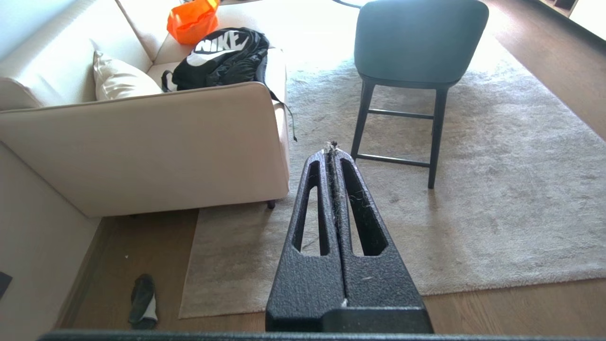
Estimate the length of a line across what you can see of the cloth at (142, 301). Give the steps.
True size ≈ 8.5 cm
Edge pixels: (131, 301), (155, 301)
Apparent size = 155 - 131 = 24 px
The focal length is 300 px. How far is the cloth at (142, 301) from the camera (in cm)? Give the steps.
Distance = focal length · true size / apparent size = 300 · 8.5 / 24 = 106.2 cm
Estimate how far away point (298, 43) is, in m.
2.400
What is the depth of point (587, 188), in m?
1.303
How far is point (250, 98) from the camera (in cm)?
87.3
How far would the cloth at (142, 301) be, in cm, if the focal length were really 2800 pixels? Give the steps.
Distance = focal length · true size / apparent size = 2800 · 8.5 / 24 = 991.7 cm
